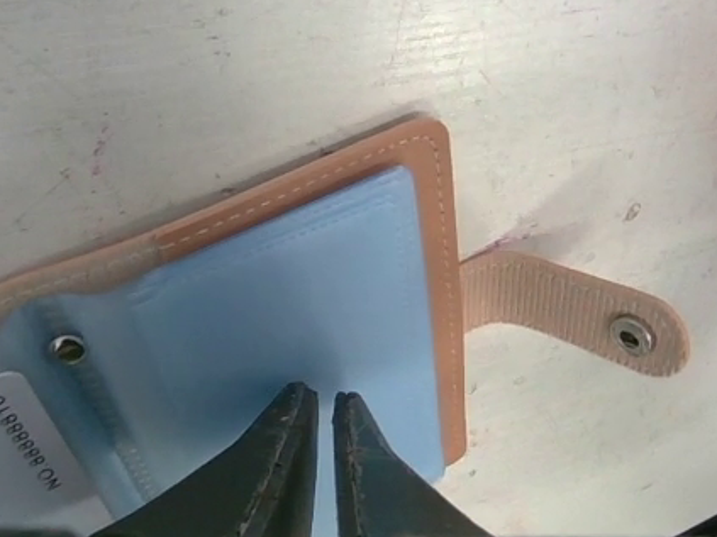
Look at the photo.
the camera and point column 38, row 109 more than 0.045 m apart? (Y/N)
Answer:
Y.
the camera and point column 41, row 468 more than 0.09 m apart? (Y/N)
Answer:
Y.
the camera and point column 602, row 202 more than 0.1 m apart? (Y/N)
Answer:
Y.
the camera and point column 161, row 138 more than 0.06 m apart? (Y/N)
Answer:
Y.
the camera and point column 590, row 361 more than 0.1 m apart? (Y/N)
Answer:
Y.
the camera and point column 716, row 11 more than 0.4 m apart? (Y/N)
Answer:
N.
